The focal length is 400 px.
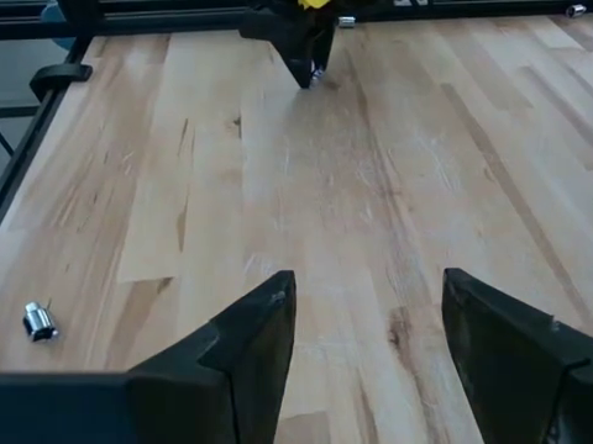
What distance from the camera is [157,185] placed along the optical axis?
0.355 metres

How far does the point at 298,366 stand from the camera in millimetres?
244

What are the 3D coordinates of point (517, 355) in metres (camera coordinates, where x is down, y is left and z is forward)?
(0.024, -0.040, 0.069)

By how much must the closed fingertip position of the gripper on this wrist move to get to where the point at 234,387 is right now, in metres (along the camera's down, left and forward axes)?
(0.005, 0.029, -0.049)

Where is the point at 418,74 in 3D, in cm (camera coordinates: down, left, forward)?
(-17.2, -14.2, 45.7)

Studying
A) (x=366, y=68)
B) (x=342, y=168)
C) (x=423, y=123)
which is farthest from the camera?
(x=366, y=68)

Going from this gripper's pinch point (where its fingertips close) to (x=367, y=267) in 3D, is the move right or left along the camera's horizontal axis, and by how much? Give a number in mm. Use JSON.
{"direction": "right", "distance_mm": 32}

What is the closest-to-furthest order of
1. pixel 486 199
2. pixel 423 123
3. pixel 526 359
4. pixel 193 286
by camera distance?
pixel 526 359, pixel 193 286, pixel 486 199, pixel 423 123

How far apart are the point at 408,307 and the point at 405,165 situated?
144mm

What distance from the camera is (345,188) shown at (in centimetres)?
34.2

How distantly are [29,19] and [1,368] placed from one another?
47.8 centimetres

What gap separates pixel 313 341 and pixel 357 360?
0.030 meters

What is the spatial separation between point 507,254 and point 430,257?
5.9 cm

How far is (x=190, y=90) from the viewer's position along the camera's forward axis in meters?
0.453

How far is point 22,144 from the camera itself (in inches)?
15.72

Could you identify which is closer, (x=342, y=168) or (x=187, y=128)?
(x=342, y=168)

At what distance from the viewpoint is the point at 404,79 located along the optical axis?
452mm

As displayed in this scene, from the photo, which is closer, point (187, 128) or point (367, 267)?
point (367, 267)

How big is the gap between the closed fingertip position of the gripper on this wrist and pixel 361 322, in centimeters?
16.1

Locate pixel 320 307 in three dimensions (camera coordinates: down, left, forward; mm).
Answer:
(58, -17, 270)

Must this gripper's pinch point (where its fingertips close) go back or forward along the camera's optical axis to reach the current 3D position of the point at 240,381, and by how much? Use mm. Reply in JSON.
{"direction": "back", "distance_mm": 47}

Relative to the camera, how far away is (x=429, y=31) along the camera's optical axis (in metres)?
0.527

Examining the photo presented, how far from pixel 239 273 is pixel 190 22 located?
1.328ft

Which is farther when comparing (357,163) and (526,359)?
(357,163)

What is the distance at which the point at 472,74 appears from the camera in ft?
1.484

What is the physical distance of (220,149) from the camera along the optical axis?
383mm

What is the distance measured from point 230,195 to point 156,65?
0.248 meters
